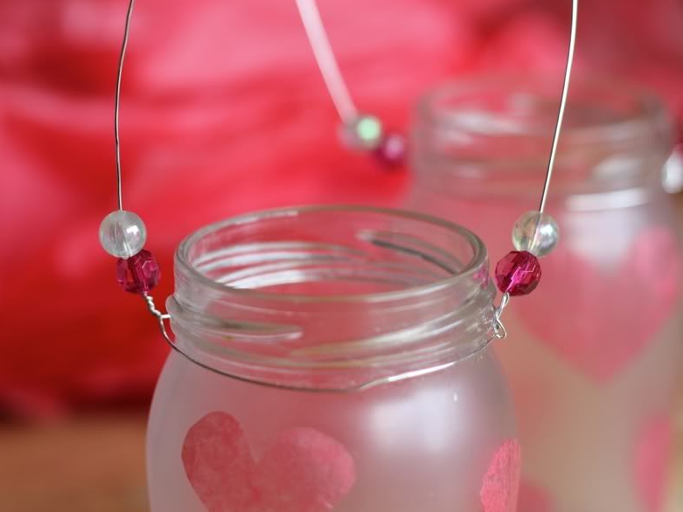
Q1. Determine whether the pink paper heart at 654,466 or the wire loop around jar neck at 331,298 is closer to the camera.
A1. wire loop around jar neck

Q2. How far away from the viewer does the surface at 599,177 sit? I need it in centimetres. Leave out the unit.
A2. 44.1

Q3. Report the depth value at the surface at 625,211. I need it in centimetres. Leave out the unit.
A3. 44.2

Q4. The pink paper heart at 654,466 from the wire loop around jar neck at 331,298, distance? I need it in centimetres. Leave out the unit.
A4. 16.2

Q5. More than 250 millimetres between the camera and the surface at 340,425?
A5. Yes

